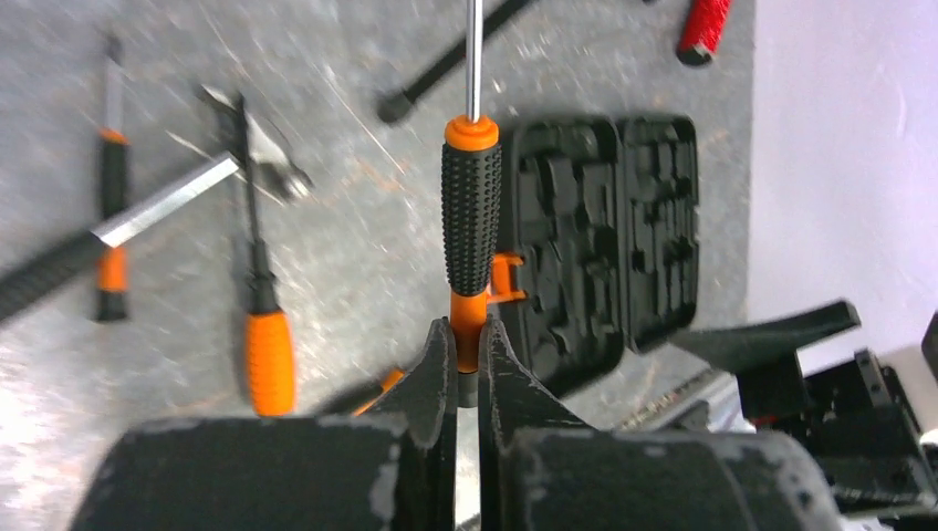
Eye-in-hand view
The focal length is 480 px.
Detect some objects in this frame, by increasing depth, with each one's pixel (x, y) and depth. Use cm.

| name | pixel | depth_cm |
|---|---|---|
| black metal rod | [392, 108] | 31.9 |
| black plastic case | [597, 258] | 47.9 |

